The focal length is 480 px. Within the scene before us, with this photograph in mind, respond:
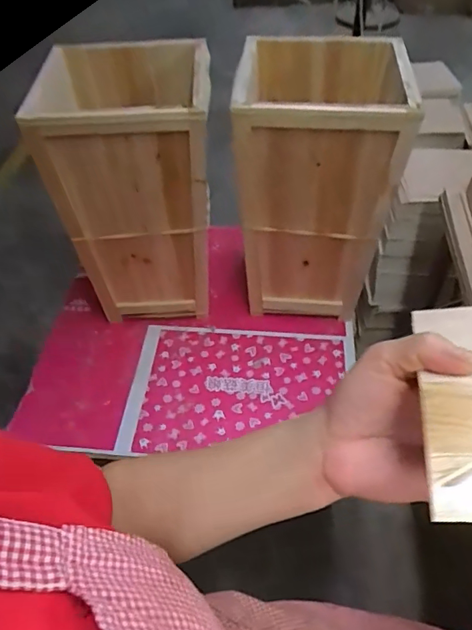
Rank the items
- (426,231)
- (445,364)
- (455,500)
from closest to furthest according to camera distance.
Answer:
(455,500) → (445,364) → (426,231)

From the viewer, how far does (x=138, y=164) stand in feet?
2.443

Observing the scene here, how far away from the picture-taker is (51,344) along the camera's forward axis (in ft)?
3.124

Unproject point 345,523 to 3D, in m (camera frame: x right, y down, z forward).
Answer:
(0.245, 0.469, 1.085)

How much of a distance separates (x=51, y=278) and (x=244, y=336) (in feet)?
3.500

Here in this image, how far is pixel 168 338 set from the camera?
0.968m

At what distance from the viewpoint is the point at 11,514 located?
0.234 meters

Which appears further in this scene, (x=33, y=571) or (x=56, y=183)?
(x=56, y=183)

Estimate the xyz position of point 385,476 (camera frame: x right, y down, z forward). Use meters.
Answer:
(0.089, 0.095, 0.286)

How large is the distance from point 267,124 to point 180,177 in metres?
0.172

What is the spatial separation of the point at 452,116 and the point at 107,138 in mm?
904

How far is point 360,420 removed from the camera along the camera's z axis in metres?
0.295

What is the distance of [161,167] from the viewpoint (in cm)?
74.7

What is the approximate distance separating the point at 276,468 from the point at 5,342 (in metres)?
1.408

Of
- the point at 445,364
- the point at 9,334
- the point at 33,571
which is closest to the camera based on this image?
the point at 33,571

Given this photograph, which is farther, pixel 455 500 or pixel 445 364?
pixel 445 364

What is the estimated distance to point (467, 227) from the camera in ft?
2.626

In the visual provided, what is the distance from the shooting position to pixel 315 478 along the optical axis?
11.96 inches

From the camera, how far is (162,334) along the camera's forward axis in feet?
3.177

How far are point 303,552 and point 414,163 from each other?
35.05 inches

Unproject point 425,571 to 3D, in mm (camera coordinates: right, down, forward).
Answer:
(411, 558, 1049)

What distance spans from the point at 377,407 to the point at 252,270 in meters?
0.635

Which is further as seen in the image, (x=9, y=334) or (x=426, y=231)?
(x=9, y=334)
